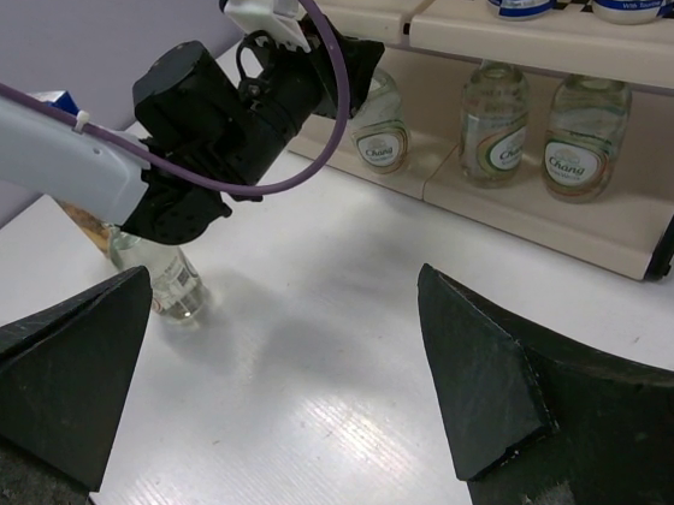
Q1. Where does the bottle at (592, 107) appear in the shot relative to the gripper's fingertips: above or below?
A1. The bottle at (592, 107) appears above the gripper's fingertips in the shot.

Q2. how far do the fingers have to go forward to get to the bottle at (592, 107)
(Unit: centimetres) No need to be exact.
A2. Approx. 26 centimetres.

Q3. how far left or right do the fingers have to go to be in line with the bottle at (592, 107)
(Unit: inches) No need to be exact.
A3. It's 10 inches right.

